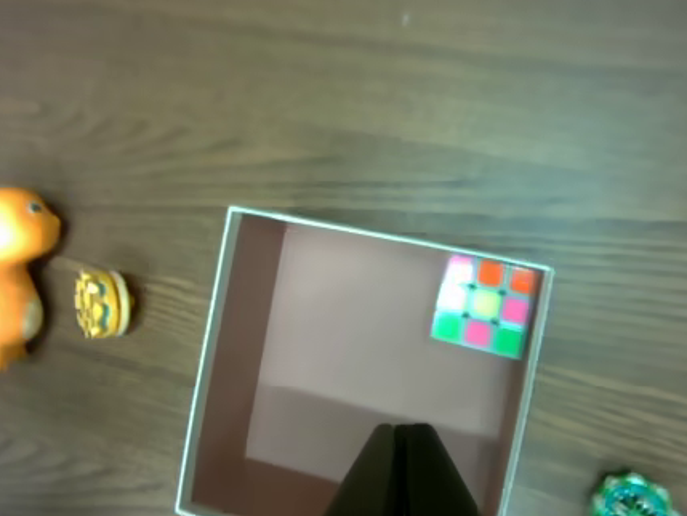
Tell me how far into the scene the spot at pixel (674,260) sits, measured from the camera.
The spot at pixel (674,260) sits about 0.333 m away.

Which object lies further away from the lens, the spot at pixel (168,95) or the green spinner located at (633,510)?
I think the spot at pixel (168,95).

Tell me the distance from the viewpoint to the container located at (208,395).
Depth: 0.332 m.

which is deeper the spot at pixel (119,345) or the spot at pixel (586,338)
That's the spot at pixel (119,345).

